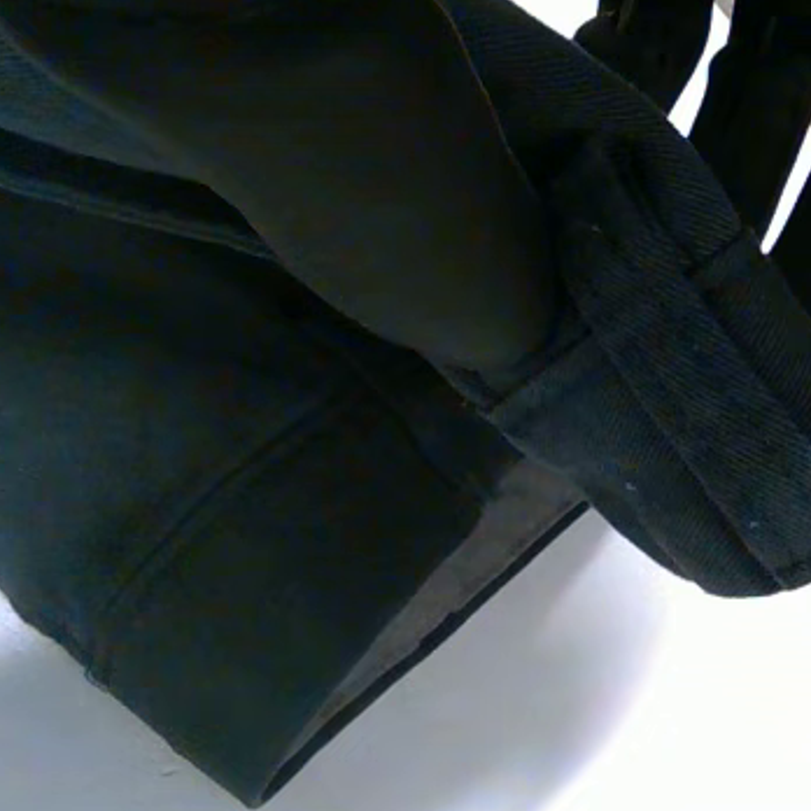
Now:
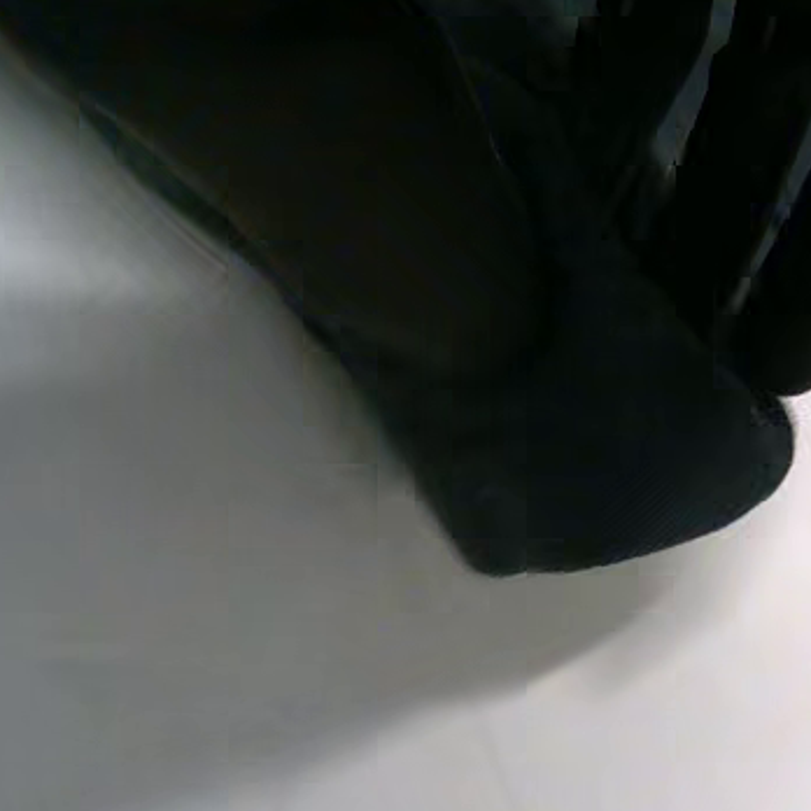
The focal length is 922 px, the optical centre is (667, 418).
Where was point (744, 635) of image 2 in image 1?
[608, 710]
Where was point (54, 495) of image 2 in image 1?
out of view
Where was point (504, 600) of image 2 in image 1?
[377, 742]
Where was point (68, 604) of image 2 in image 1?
out of view
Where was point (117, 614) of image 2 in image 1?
out of view
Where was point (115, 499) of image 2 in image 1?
[28, 755]
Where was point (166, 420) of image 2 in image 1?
[62, 674]
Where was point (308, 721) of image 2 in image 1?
out of view
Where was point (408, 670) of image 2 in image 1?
out of view
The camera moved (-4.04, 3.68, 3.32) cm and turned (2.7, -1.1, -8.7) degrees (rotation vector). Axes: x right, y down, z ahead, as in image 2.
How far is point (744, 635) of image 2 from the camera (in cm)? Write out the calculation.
Same point in image 1: (608, 710)
Lens distortion: small
Corrected for the turn = (608, 710) rotated by (-2.7, 1.1, 8.7) degrees = (577, 747)
Parallax in x = 577 - 744 = -167 px
Pixels from centre = 577 - 667 = -90 px
Depth = (focal length · move right - pixels from centre · move ahead) / parallax = (922 · (-4.04) - (-90) · 3.32) / (-167) = (-3724.88 - (-298.8)) / (-167) = -3426.08 / (-167) = 20.5 cm
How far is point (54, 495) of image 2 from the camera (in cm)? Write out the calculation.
Same point in image 1: out of view, so can't triangulate
Depth by eye ≈ 11.6 cm
